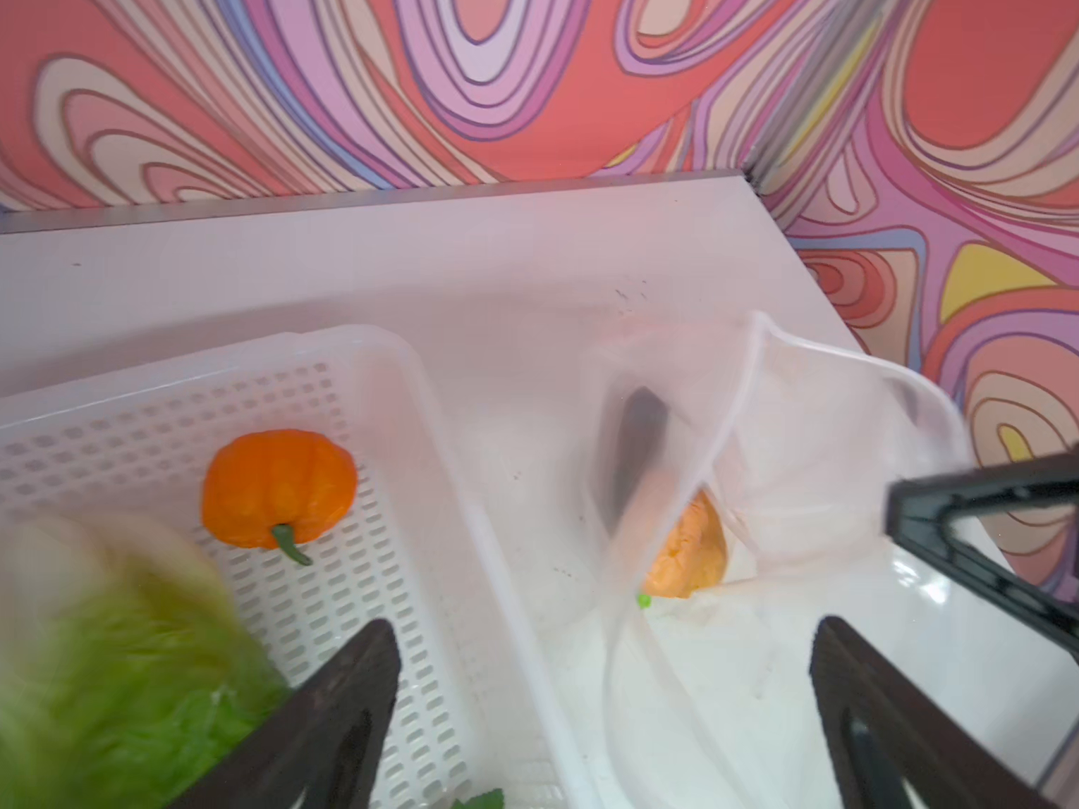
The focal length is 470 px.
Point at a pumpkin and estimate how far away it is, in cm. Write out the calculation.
Position in the image: (278, 487)
Edge pixels: (263, 548), (297, 430)
Apparent span = sqrt((297 - 263)^2 + (548 - 430)^2) = 123 px
Physical span: about 7.1 cm
Distance = focal length * physical span / apparent span = 470 * 7.1 / 123 = 27.1 cm
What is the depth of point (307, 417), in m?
0.31
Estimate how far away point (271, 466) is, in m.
0.28
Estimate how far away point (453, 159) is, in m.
0.53
